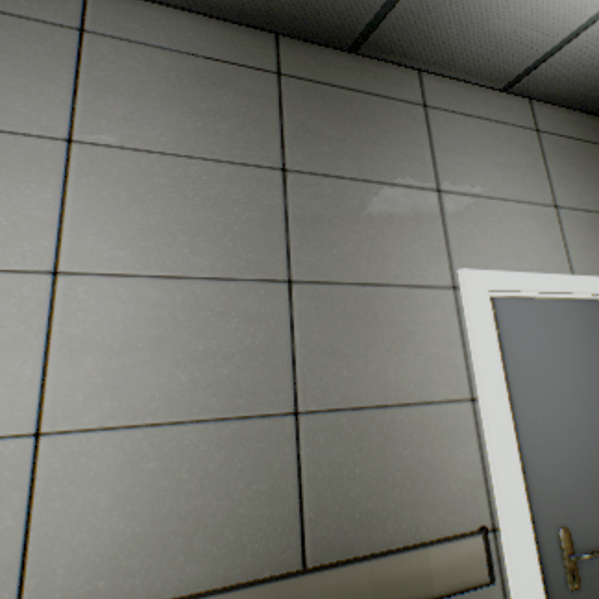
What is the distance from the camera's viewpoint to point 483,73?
2.97 meters

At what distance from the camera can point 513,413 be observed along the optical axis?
2.64 m

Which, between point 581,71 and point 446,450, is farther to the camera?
point 581,71

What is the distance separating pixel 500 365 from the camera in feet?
8.72

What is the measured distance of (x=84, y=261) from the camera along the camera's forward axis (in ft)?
6.91

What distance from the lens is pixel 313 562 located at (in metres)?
2.18

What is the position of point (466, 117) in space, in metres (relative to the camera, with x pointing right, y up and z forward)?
(0.91, 0.99, 3.02)

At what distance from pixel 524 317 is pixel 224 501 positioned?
1.57 metres

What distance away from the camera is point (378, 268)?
2.56 metres

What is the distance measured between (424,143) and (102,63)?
59.2 inches

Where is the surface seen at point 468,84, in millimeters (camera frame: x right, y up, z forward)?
(954, 1215, 3091)

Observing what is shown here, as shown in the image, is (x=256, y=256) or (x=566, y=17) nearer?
(x=256, y=256)

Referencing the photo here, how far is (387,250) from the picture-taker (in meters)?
2.60

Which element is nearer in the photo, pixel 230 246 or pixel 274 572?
pixel 274 572

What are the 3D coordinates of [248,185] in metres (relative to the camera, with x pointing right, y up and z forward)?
(-0.20, 0.47, 2.41)

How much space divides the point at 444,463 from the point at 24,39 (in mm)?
2274

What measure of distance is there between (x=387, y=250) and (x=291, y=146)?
622mm

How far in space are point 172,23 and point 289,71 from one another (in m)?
0.54

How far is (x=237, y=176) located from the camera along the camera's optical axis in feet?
7.86

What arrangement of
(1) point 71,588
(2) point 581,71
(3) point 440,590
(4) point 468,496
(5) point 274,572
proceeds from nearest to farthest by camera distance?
(1) point 71,588 < (5) point 274,572 < (3) point 440,590 < (4) point 468,496 < (2) point 581,71

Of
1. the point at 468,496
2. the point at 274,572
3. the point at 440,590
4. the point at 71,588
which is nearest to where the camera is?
the point at 71,588

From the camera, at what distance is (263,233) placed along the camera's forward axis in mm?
2384

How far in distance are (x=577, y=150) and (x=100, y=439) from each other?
294 cm
